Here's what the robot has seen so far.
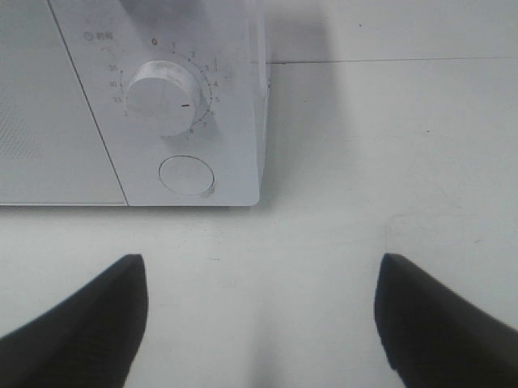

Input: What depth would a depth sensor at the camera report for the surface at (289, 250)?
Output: 27.2 cm
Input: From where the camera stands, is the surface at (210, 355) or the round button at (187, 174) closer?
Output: the surface at (210, 355)
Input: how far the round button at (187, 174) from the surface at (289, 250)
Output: 8.5 cm
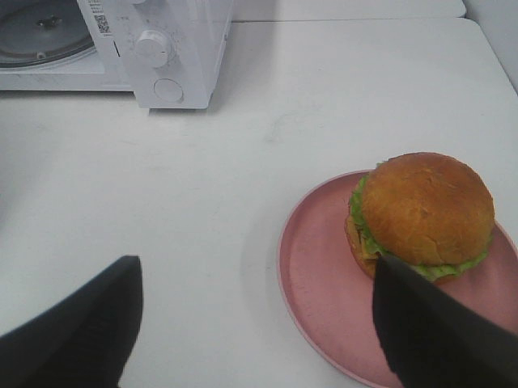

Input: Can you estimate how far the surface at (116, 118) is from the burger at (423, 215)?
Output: 41.1 cm
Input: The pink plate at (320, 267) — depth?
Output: 38.2 cm
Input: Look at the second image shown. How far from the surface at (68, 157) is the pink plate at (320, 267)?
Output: 33.7 cm
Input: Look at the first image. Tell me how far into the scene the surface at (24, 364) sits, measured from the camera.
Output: 6.4 cm
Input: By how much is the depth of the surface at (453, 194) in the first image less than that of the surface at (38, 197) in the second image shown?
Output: 15.6 cm
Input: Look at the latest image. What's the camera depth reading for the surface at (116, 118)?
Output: 54.6 cm
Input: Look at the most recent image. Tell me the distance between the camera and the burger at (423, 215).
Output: 30.1 cm
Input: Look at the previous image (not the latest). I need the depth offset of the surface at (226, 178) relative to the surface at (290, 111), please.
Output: -13.9 cm
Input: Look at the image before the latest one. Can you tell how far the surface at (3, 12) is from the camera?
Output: 19.7 cm
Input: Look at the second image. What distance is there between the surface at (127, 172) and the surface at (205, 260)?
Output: 16.0 cm
